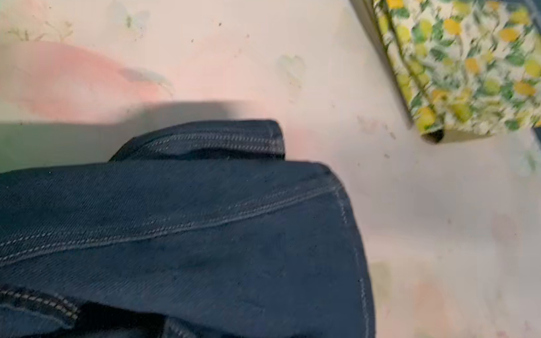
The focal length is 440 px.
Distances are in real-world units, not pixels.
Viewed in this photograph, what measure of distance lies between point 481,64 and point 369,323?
40.8cm

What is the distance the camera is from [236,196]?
0.304m

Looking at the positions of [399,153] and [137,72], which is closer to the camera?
[137,72]

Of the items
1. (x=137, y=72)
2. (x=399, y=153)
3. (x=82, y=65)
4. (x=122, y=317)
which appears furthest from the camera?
(x=399, y=153)

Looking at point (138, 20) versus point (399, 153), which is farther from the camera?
point (399, 153)

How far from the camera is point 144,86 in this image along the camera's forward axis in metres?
0.381

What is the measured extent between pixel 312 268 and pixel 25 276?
0.593ft

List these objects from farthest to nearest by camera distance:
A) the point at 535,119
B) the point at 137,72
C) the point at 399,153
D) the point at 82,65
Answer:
the point at 535,119
the point at 399,153
the point at 137,72
the point at 82,65

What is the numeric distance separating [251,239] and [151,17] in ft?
0.765

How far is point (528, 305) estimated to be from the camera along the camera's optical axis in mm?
579

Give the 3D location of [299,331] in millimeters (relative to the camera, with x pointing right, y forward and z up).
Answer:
(12, 308, -92)

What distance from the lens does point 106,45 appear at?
0.371 m

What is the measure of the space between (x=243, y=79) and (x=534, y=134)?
0.531 meters

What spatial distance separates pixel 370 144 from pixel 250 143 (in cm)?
20.3

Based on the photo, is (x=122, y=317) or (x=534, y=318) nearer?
(x=122, y=317)

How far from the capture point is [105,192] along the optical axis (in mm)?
259

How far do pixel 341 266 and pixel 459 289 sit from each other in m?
0.240

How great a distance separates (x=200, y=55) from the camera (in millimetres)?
430

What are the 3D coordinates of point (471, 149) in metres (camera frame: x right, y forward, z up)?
(0.231, 0.631, 0.030)

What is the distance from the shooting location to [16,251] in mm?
217

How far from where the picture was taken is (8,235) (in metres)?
0.218

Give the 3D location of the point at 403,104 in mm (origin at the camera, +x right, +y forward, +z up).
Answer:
(148, 587, 76)

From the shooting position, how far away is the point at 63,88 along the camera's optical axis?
33.3cm
